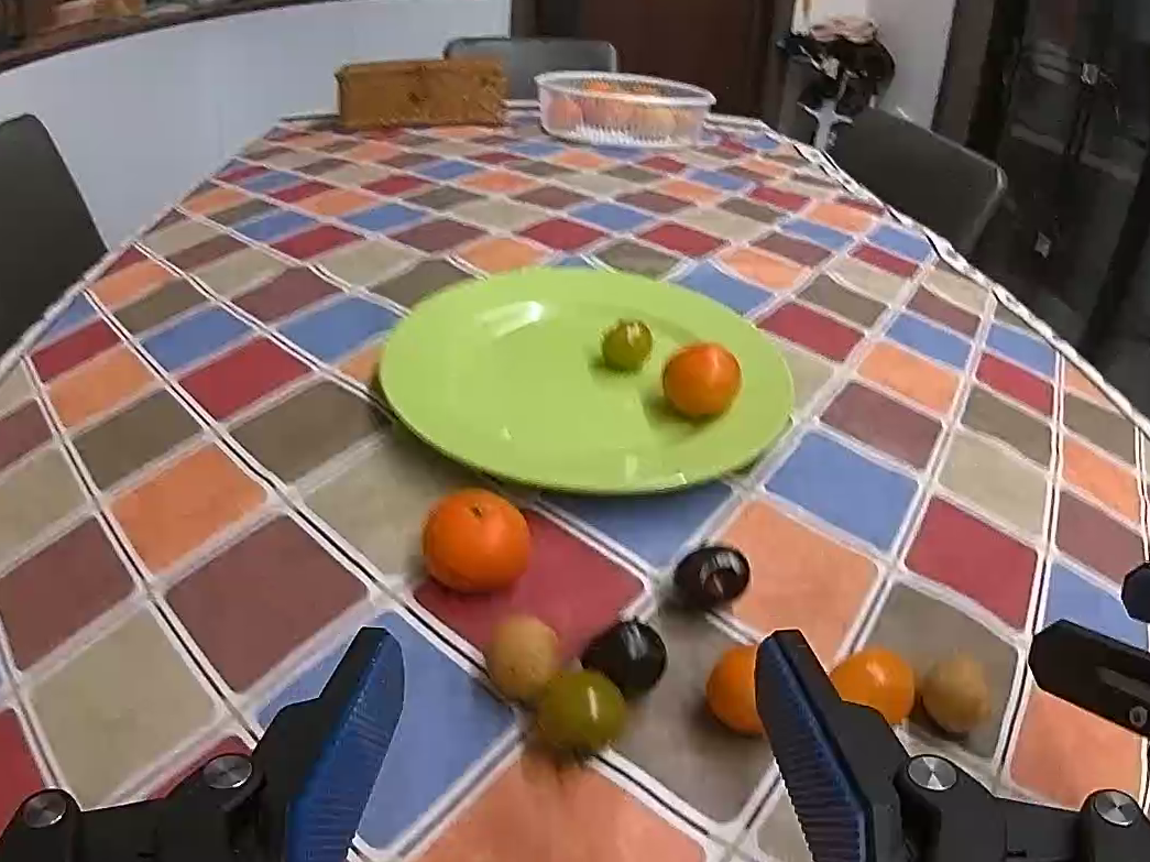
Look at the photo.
the green plate @ 491,368/the tan round fruit @ 956,690 closer to camera	the tan round fruit
straight-line distance the tan round fruit @ 956,690 to the tangerine @ 473,536	18.2 centimeters
the tangerine @ 473,536 width	3.9 centimeters
the tangerine @ 473,536 distance to camera	23.8 centimeters
